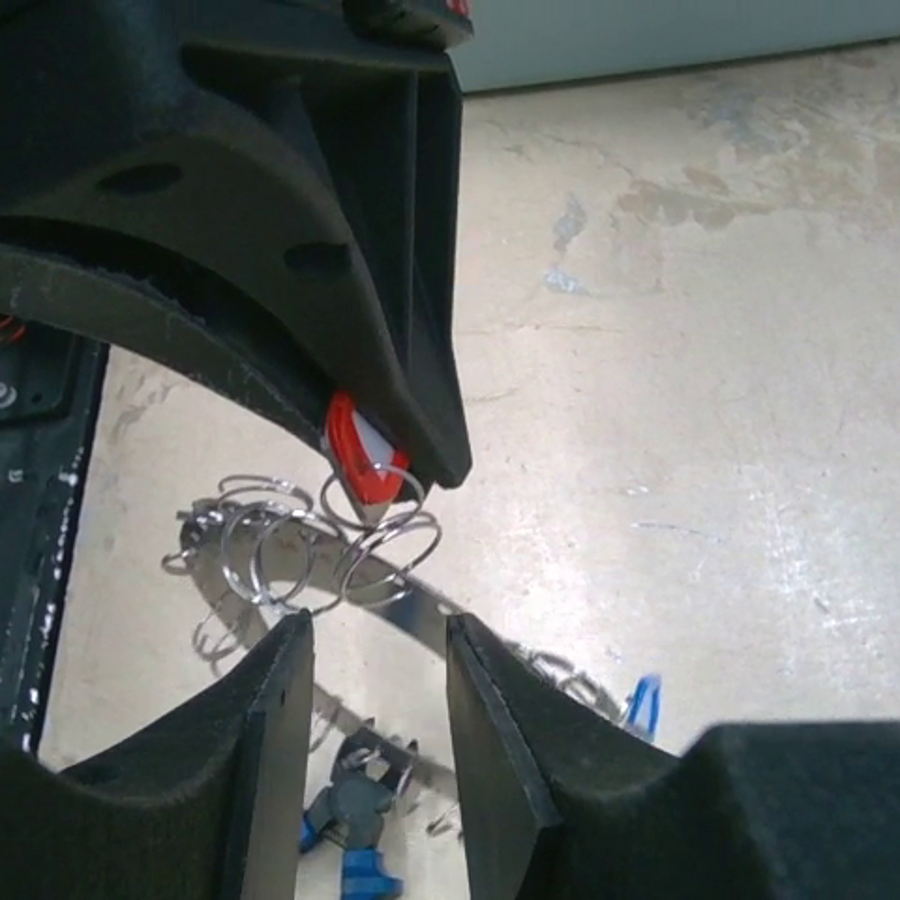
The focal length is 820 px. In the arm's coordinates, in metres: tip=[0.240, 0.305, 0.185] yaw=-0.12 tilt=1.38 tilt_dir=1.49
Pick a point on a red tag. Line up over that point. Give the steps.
Red tag: pixel (349, 439)
Where the gripper would land: (379, 604)
Gap right in the image ≈ 0.002 m
Gap up in the image ≈ 0.016 m
Image right, in the arm's axes = (cos(yaw), sin(yaw)) = (cos(-0.12), sin(-0.12)) = (0.993, -0.120)
Image up, in the arm's axes = (-sin(yaw), cos(yaw)) = (0.120, 0.993)
Move = gap right × image right + gap up × image up = 0.002 × (0.993, -0.120) + 0.016 × (0.120, 0.993) = (0.004, 0.016) m
New position = tip + move = (0.240, 0.305) + (0.004, 0.016) = (0.244, 0.321) m
Distance to move = √(0.004² + 0.016²) = 0.016 m
Already lined up (within 0.02 m)? 0.016 < 0.02, so yes
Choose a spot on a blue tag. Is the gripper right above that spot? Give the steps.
Blue tag: pixel (642, 704)
Where the gripper would land: (379, 604)
Gap right in the image ≈ 0.060 m
Gap up in the image ≈ 0.024 m (as if seen from straight overhead; perspective puts the point's pixel below the landing spot)
Image right, in the arm's axes = (cos(yaw), sin(yaw)) = (cos(-0.12), sin(-0.12)) = (0.993, -0.120)
Image up, in the arm's axes = (-sin(yaw), cos(yaw)) = (0.120, 0.993)
Move = gap right × image right + gap up × image up = 0.060 × (0.993, -0.120) + 0.024 × (0.120, 0.993) = (0.062, 0.017) m
New position = tip + move = (0.240, 0.305) + (0.062, 0.017) = (0.302, 0.322) m
Distance to move = √(0.062² + 0.017²) = 0.064 m
Lined up (within 0.02 m)? 0.064 ≥ 0.02, so no
